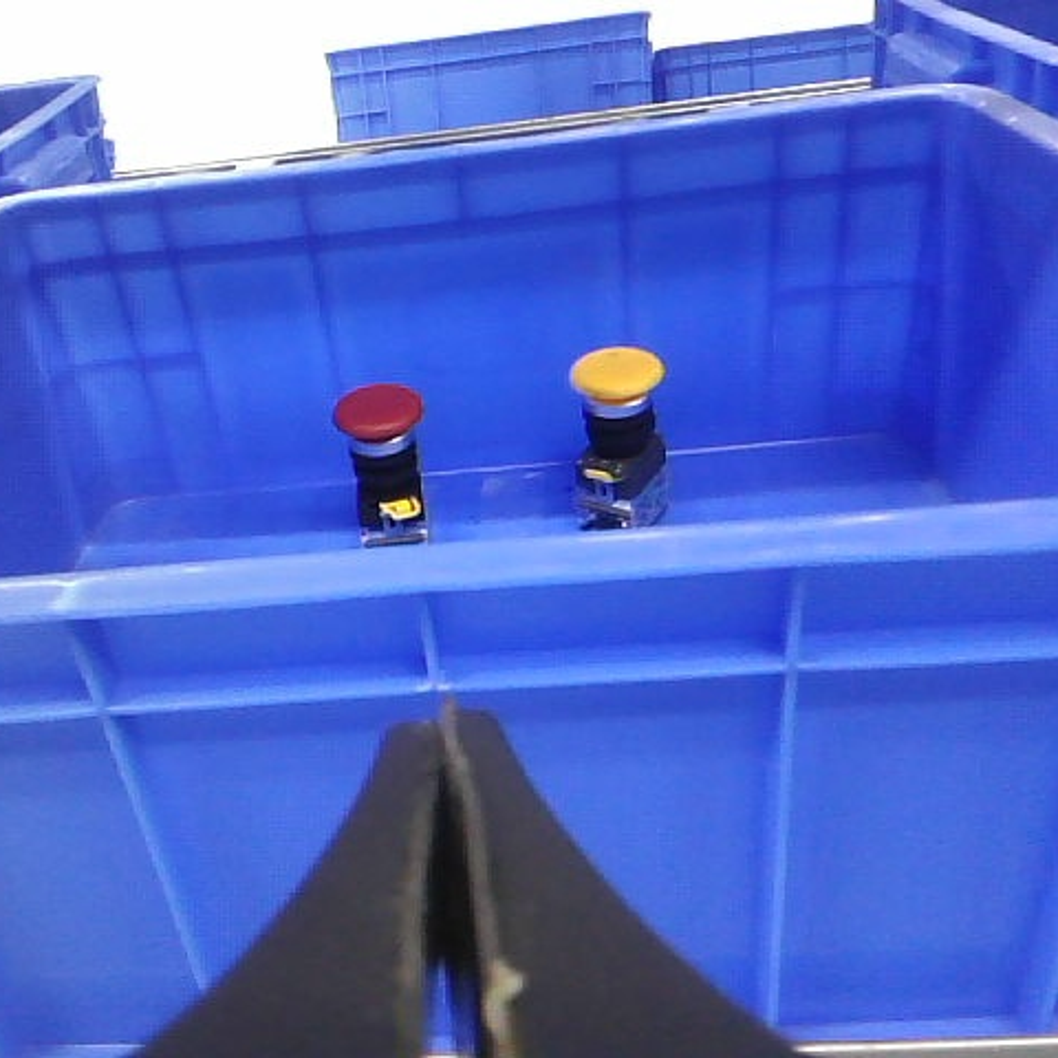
1. If this image were rotated 180 degrees, on which side of the red button at (375, 413) would the yellow button at (620, 373) be, right or left?
left
2. Sweeping a sheet leftward across the whole view, which ends up covered first: the yellow button at (620, 373) or the red button at (375, 413)?
the yellow button
